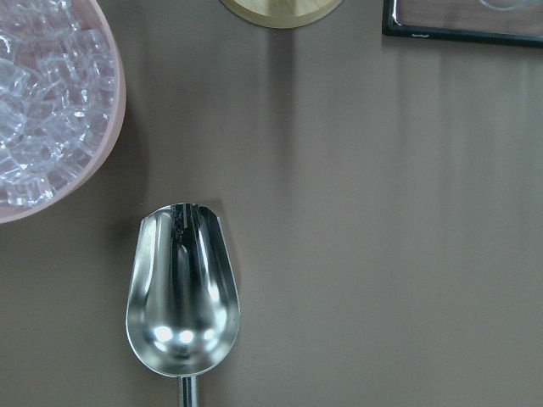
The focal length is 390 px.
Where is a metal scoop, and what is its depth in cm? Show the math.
Position in the image: (183, 305)
Endpoints: (174, 375), (199, 206)
Size in pixels = sqrt((199 - 174)^2 + (375 - 206)^2) = 171 px
Real size ≈ 14.6 cm
Distance from the camera = focal length * real size / size in pixels = 390 * 14.6 / 171 = 33.3 cm
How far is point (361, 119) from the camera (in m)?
0.371
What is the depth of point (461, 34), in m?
0.362
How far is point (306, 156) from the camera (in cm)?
37.1
